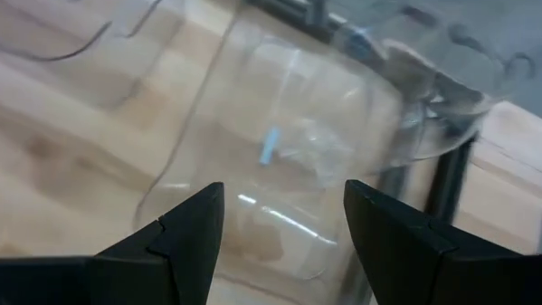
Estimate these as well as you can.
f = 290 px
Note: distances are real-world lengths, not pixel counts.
How far is pixel 306,53 located from pixel 367,189?
~258 millimetres
Pixel 134,45 closer than pixel 4,208? (Y/N)
N
How far does the camera sit from pixel 306,53?
~326 millimetres
Quick one: pixel 367,189 nearer the lens than pixel 23,215? (Y/N)
Y
Now find how far pixel 161,4 is from pixel 4,208.
~246 millimetres
What's the depth to pixel 251,128?
~295 millimetres
For this image, determine the depth of pixel 161,4.
~312 millimetres
